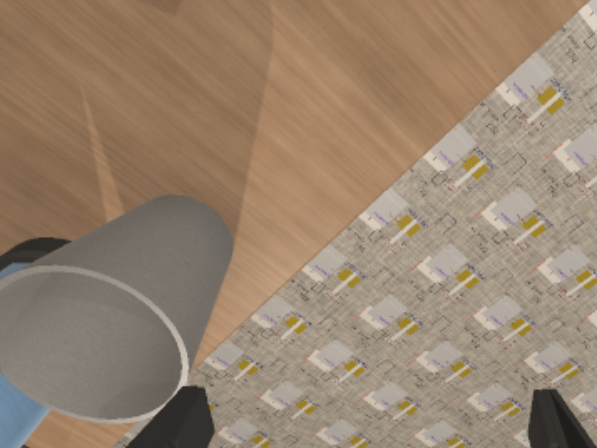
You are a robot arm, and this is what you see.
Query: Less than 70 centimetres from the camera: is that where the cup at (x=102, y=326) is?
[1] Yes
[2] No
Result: 1
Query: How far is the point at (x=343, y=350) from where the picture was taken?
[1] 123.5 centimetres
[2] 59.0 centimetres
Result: 1
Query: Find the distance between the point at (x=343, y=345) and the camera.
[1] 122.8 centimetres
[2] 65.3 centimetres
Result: 1
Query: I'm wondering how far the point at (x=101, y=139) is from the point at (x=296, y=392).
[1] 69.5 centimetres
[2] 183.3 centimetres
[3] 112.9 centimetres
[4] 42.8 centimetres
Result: 3
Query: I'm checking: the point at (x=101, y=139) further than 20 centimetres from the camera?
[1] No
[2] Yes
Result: 2
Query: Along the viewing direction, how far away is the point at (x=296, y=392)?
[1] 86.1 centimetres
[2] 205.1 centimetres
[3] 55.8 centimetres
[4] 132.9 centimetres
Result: 4
